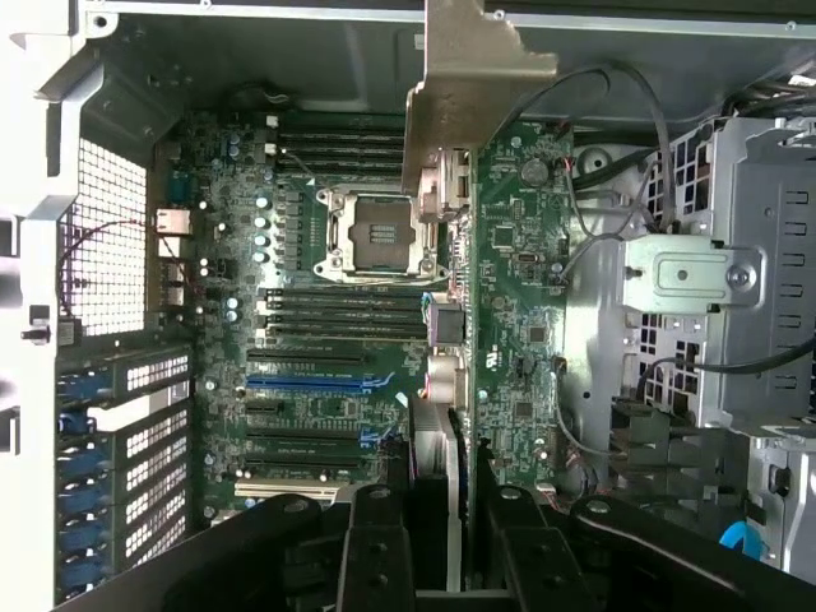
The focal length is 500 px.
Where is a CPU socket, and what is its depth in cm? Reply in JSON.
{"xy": [378, 241], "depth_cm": 38.2}
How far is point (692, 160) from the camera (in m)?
0.332
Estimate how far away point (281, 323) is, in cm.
38.5
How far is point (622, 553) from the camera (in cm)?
9.3
